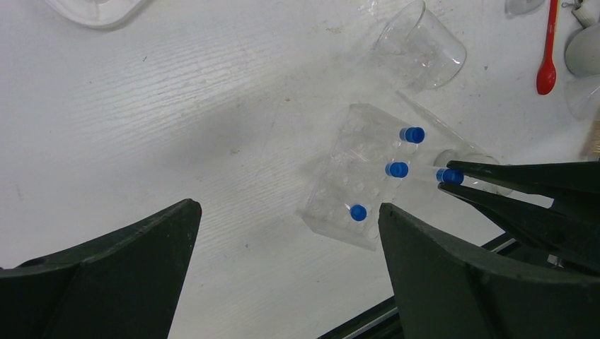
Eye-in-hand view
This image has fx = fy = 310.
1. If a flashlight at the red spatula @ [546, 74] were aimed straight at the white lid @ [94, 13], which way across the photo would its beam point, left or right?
left
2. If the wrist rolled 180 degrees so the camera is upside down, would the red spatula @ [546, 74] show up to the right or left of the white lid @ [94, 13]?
left
